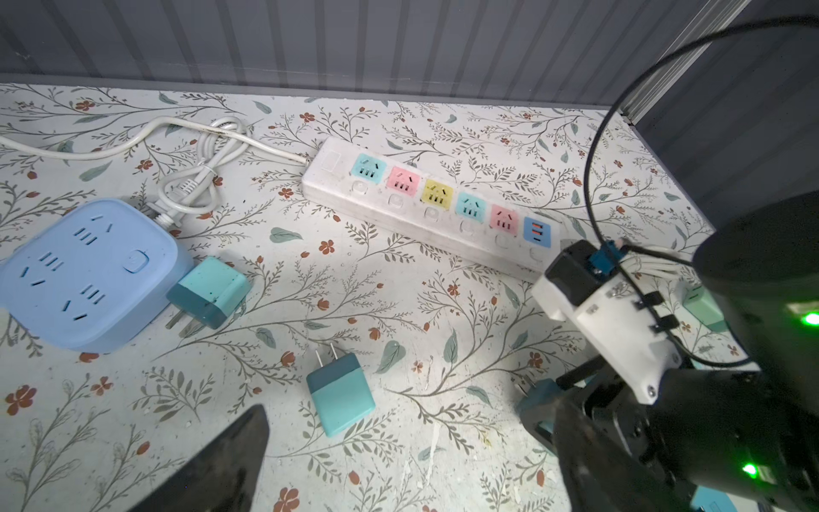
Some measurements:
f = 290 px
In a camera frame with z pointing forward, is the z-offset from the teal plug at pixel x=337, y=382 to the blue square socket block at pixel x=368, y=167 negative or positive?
Positive.
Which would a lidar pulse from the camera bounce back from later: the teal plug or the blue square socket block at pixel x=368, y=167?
The blue square socket block.
